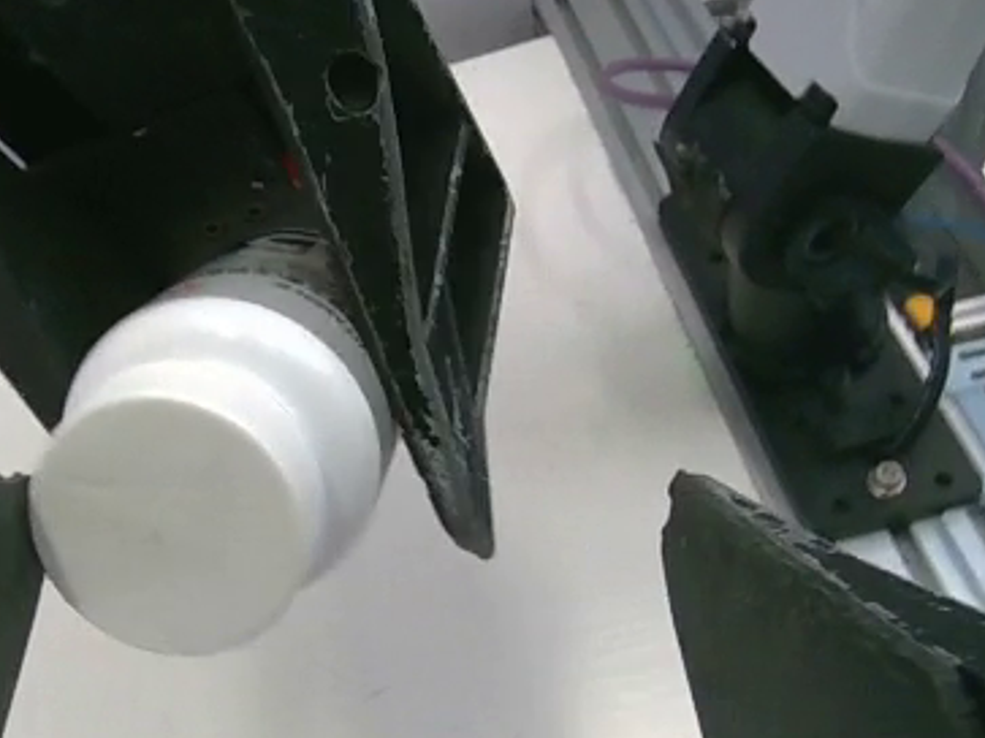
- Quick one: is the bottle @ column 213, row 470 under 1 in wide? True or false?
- false
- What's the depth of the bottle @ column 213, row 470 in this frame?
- 13.9 cm
